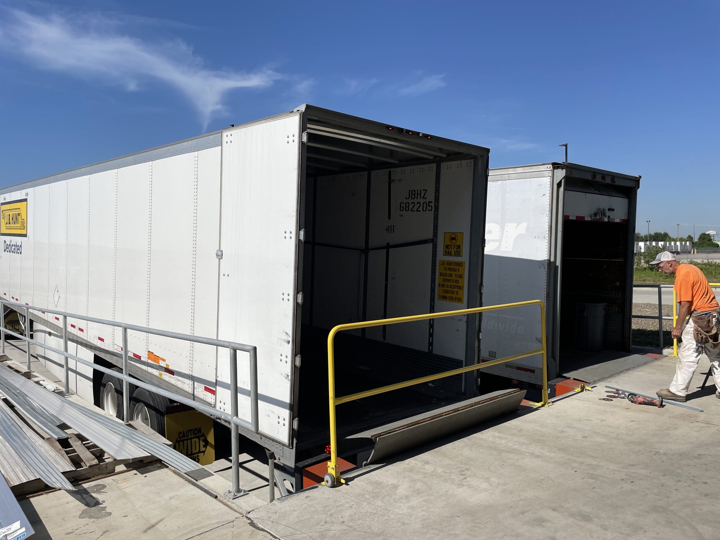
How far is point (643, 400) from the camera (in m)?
5.785
